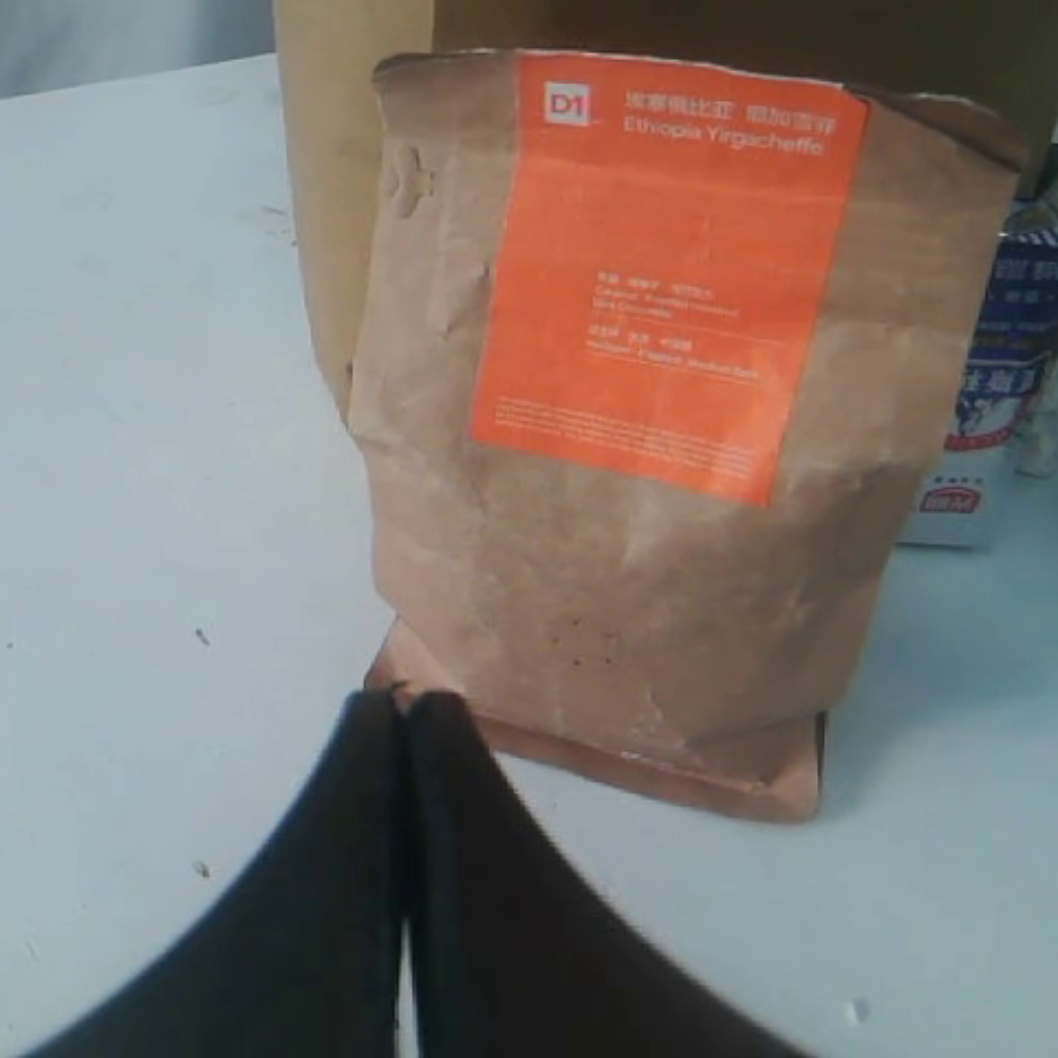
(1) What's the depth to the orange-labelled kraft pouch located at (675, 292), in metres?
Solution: 0.215
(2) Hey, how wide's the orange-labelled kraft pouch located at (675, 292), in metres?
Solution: 0.118
